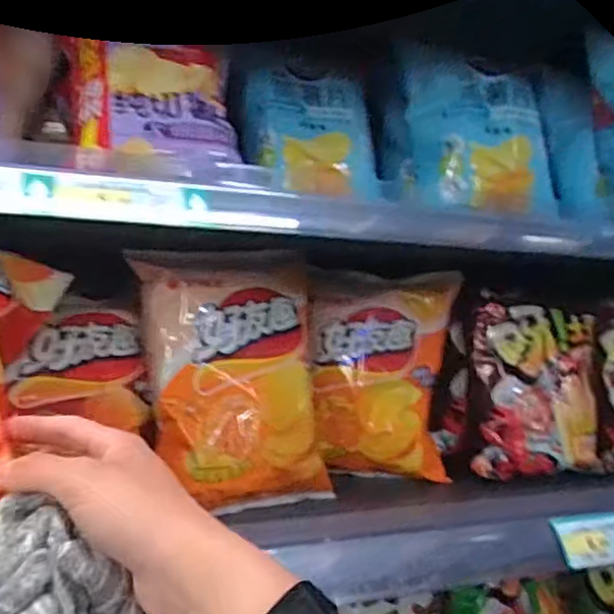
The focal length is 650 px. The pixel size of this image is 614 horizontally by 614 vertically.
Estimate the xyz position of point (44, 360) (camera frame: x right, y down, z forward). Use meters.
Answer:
(-0.203, 0.041, 0.502)

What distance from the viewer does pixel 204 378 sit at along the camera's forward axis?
517 millimetres

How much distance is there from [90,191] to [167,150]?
0.399 feet

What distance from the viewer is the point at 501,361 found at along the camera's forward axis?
0.662m

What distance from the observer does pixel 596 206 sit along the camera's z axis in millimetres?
686

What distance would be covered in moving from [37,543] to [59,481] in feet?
0.098

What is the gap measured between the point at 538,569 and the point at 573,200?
0.404 m

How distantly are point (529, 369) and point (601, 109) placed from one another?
0.960ft

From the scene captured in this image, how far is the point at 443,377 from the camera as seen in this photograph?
2.334 feet

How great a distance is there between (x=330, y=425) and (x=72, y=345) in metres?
0.259

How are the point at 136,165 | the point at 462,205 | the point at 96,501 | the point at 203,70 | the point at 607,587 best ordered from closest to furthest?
the point at 96,501
the point at 136,165
the point at 203,70
the point at 462,205
the point at 607,587

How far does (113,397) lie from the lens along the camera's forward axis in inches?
21.10

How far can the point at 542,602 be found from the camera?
2.307 ft

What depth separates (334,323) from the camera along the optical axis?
63.9 cm

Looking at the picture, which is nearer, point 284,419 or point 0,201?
point 0,201

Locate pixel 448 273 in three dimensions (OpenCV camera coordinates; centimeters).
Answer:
(14.4, -3.4, 66.0)

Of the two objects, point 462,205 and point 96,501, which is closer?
point 96,501

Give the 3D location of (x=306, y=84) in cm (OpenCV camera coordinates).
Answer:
(-0.1, -23.4, 68.4)

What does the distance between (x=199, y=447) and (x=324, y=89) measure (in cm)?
40.3

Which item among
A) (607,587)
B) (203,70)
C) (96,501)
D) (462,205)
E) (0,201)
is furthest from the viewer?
(607,587)

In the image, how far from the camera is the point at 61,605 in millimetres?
308

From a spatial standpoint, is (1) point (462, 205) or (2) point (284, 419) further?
(1) point (462, 205)

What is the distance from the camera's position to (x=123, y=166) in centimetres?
49.7
